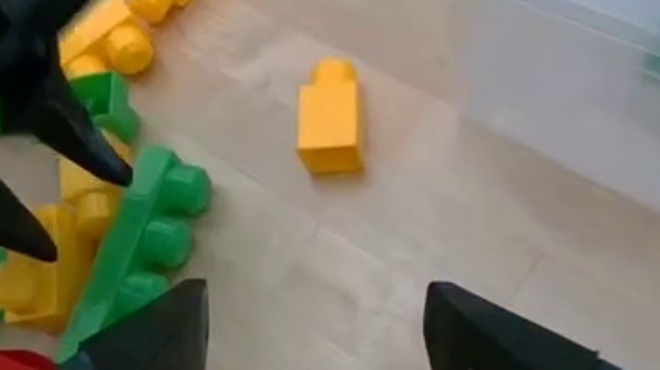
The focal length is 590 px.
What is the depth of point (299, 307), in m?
0.304
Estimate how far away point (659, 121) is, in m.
0.239
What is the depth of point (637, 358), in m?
0.254
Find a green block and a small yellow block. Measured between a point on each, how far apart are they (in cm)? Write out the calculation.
Green block: at (144, 248), depth: about 31.5 cm
Small yellow block: at (330, 95), depth: about 30.8 cm
Offset in the image plane: about 12.8 cm
Depth offset = 31.5 - 30.8 = 0.7 cm
Straight-line distance = sqrt(offset in the image plane^2 + depth offset^2) = sqrt(12.8^2 + 0.7^2) = 12.8 cm
